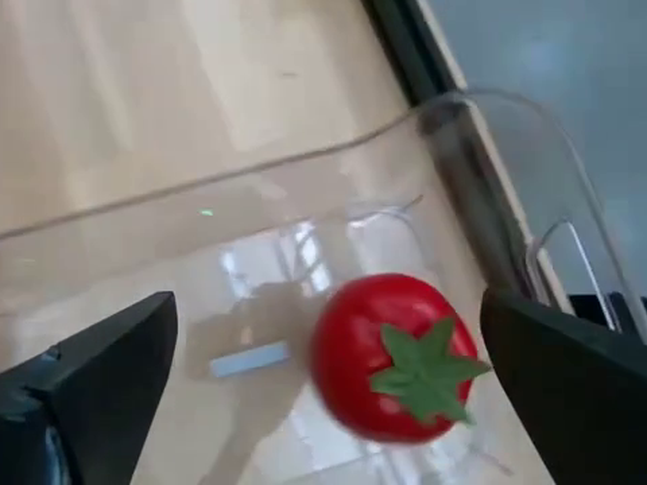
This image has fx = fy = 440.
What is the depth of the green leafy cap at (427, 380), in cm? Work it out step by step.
Real size: about 4.0 cm
Opposite edges: (419, 419), (442, 318)
Size in pixels = sqrt((442 - 419)^2 + (419 - 318)^2) = 104 px
Distance from the camera = focal length * real size / size in pixels = 440 * 4.0 / 104 = 16.9 cm
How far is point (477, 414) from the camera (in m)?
0.222
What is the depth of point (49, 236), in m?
0.232
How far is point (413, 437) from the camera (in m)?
0.171
